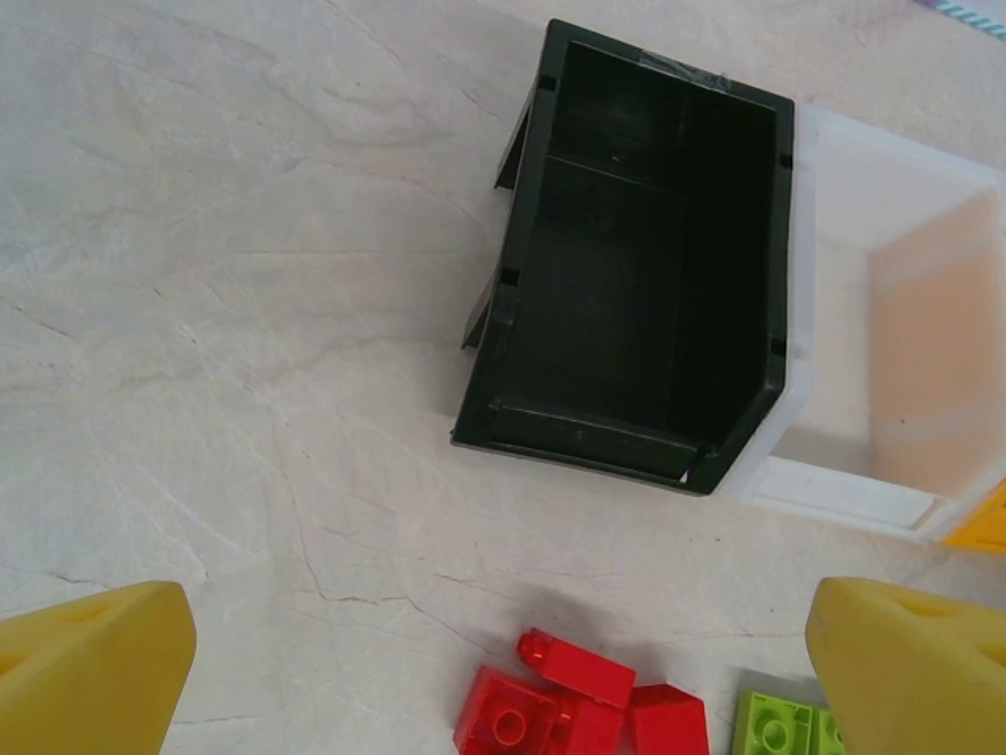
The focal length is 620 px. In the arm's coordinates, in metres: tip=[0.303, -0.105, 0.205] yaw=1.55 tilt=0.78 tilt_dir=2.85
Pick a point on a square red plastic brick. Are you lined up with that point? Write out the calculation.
Square red plastic brick: pixel (560, 661)
Going straight down, the gripper lands at: (386, 581)
Error right in the picture ≈ 0.067 m
Error up in the picture ≈ -0.031 m
Picture right, in the arm's axes = (cos(yaw), sin(yaw)) = (cos(1.55), sin(1.55)) = (0.021, 1.000)
Picture up, in the arm's axes = (-sin(yaw), cos(yaw)) = (-1.000, 0.021)
Move = error right * picture right + error up * picture up = 0.067 * (0.021, 1.000) + (-0.031) * (-1.000, 0.021) = (0.032, 0.066) m
New position = tip + move = (0.303, -0.105) + (0.032, 0.066) = (0.335, -0.039) m
Length of the move = sqrt(0.032^2 + 0.066^2) = 0.073 m
Lined up (within 0.02 m)? 0.073 >= 0.02, so no
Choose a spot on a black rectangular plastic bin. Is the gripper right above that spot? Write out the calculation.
Black rectangular plastic bin: pixel (626, 326)
Going straight down, the gripper lands at: (386, 581)
Error right in the picture ≈ 0.116 m
Error up in the picture ≈ 0.123 m
Picture right, in the arm's axes = (cos(yaw), sin(yaw)) = (cos(1.55), sin(1.55)) = (0.021, 1.000)
Picture up, in the arm's axes = (-sin(yaw), cos(yaw)) = (-1.000, 0.021)
Move = error right * picture right + error up * picture up = 0.116 * (0.021, 1.000) + 0.123 * (-1.000, 0.021) = (-0.121, 0.119) m
New position = tip + move = (0.303, -0.105) + (-0.121, 0.119) = (0.182, 0.014) m
Length of the move = sqrt((-0.121)^2 + 0.119^2) = 0.170 m
Lined up (within 0.02 m)? 0.170 >= 0.02, so no
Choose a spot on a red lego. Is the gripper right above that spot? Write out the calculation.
Red lego: pixel (665, 714)
Going straight down, the gripper lands at: (386, 581)
Error right in the picture ≈ 0.110 m
Error up in the picture ≈ -0.053 m
Picture right, in the arm's axes = (cos(yaw), sin(yaw)) = (cos(1.55), sin(1.55)) = (0.021, 1.000)
Picture up, in the arm's axes = (-sin(yaw), cos(yaw)) = (-1.000, 0.021)
Move = error right * picture right + error up * picture up = 0.110 * (0.021, 1.000) + (-0.053) * (-1.000, 0.021) = (0.055, 0.109) m
New position = tip + move = (0.303, -0.105) + (0.055, 0.109) = (0.358, 0.004) m
Length of the move = sqrt(0.055^2 + 0.109^2) = 0.122 m
Lined up (within 0.02 m)? 0.122 >= 0.02, so no
